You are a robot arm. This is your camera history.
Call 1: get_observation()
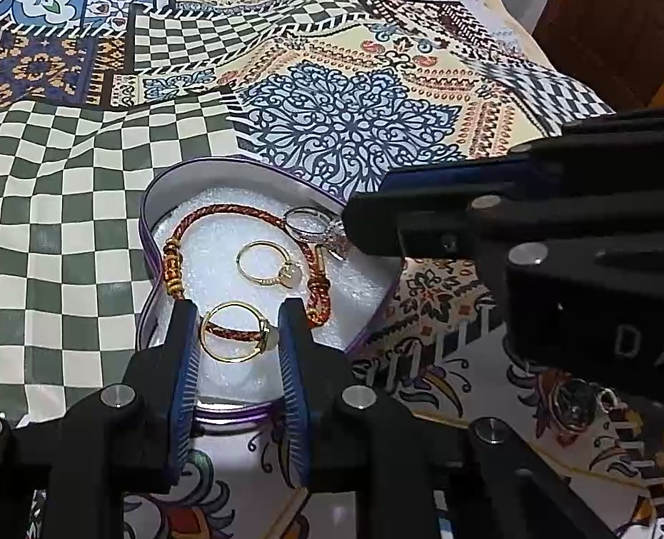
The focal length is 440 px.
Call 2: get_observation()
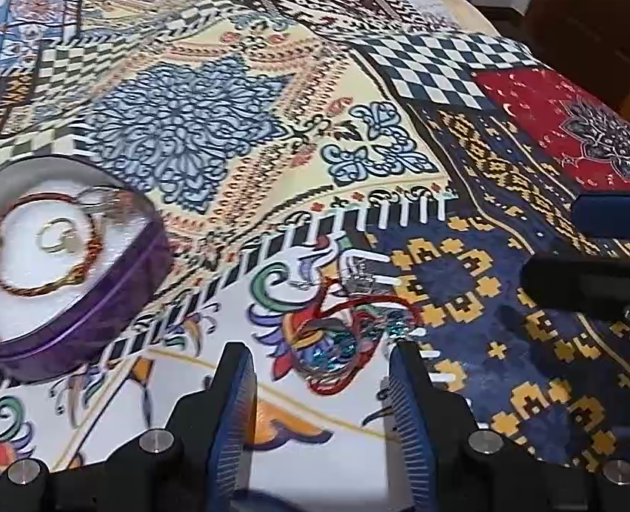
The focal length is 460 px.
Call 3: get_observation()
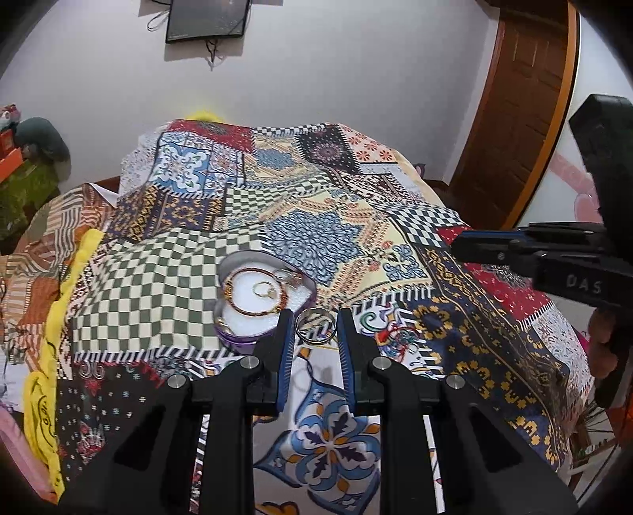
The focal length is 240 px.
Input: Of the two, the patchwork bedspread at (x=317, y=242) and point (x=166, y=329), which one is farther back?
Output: patchwork bedspread at (x=317, y=242)
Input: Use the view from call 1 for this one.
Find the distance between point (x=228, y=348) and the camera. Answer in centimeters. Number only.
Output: 14.2
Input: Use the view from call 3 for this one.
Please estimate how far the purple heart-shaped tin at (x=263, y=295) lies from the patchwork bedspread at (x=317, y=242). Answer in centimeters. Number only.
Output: 10.8
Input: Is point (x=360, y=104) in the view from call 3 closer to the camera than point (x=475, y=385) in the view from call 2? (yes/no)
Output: no
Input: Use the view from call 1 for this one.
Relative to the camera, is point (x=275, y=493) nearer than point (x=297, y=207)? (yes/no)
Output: yes
